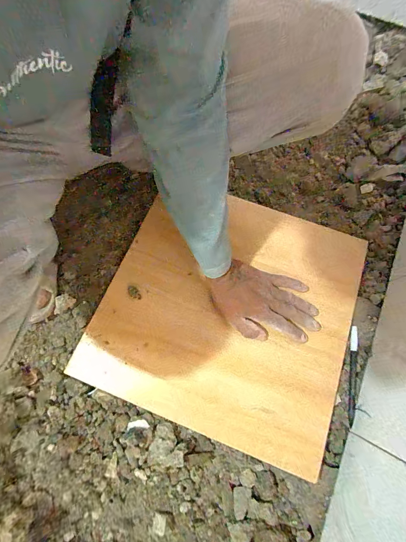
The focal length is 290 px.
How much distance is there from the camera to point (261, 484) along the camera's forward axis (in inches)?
17.03

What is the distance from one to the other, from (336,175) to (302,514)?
1.922ft

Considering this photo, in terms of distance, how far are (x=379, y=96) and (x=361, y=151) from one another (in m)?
0.19

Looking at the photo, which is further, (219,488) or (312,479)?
(219,488)

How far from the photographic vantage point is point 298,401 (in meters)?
0.43

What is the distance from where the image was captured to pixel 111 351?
0.45 meters

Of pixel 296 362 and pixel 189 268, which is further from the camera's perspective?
pixel 189 268

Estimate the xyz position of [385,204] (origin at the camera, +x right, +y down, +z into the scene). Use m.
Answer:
(0.354, -0.130, 0.559)

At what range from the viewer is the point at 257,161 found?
0.58 meters

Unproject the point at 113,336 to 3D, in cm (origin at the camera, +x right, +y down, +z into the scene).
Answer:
(-14.1, 10.4, 45.6)

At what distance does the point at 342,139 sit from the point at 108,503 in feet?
2.54

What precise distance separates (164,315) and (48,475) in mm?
266

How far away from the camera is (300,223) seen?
1.805 feet

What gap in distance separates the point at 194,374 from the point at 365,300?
0.31 metres

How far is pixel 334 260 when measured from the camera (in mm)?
523

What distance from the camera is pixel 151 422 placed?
43.8 cm

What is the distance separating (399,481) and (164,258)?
1.396 ft

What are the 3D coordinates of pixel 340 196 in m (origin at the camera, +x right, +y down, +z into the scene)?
(0.278, -0.150, 0.581)

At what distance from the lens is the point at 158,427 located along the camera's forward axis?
0.43 m

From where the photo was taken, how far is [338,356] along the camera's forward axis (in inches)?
18.15
